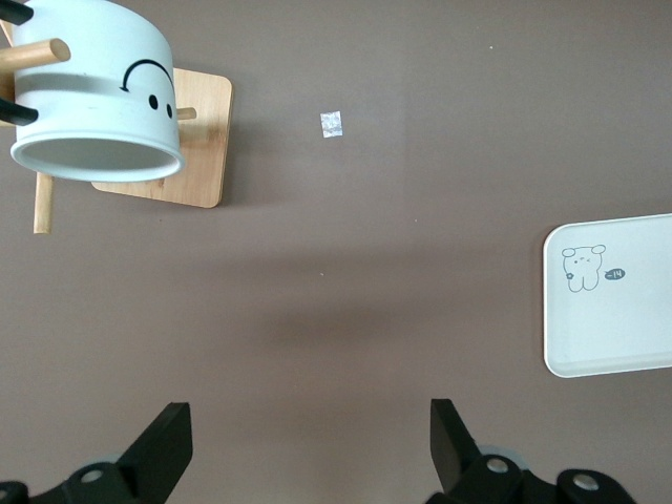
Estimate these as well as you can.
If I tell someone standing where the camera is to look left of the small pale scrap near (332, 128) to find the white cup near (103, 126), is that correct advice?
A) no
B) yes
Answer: B
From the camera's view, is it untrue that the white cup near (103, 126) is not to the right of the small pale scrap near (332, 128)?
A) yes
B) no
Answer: B
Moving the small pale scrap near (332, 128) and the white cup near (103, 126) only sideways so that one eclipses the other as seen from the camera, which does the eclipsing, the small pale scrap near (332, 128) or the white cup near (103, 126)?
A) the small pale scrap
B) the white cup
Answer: B
